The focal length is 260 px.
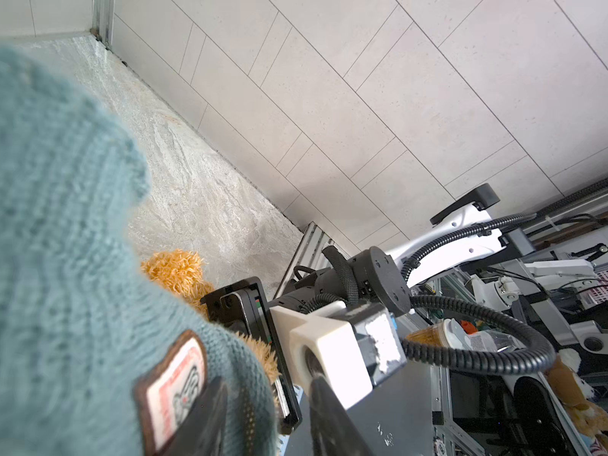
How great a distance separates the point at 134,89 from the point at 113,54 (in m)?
0.12

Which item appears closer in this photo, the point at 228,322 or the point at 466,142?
the point at 228,322

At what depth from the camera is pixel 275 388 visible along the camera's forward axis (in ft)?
0.55

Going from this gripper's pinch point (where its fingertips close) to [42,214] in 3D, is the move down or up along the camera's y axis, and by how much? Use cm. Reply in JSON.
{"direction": "up", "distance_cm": 5.9}

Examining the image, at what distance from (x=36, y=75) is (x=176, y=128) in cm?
66.0

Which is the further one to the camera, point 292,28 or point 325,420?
point 292,28

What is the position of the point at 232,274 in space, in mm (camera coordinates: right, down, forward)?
(-152, 93, 512)

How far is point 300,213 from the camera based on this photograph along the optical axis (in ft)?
2.53

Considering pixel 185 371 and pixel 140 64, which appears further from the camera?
pixel 140 64

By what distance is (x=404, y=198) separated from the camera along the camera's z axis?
0.66m

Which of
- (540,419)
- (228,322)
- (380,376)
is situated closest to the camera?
(380,376)

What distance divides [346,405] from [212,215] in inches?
19.96

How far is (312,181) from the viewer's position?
704mm

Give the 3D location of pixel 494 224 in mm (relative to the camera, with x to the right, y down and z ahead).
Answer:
(225, -3, 344)

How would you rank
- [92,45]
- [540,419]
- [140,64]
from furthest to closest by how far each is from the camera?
[540,419] > [140,64] > [92,45]

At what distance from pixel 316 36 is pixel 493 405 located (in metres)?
1.54

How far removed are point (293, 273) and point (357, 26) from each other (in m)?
0.48

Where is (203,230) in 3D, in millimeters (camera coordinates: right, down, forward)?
(-217, 7, 519)

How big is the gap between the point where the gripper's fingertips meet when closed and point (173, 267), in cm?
12.3

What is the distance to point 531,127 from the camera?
0.53 meters

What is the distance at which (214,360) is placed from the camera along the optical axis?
0.09 metres

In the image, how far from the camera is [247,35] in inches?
22.03

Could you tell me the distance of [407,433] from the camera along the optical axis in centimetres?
59.9

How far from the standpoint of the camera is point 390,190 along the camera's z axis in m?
0.66

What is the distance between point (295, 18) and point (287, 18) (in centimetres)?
1.6

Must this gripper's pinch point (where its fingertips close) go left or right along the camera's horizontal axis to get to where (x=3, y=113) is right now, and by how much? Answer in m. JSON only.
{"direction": "left", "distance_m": 0.040}

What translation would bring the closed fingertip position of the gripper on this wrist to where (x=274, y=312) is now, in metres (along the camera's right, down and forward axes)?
(-0.007, 0.002, 0.090)
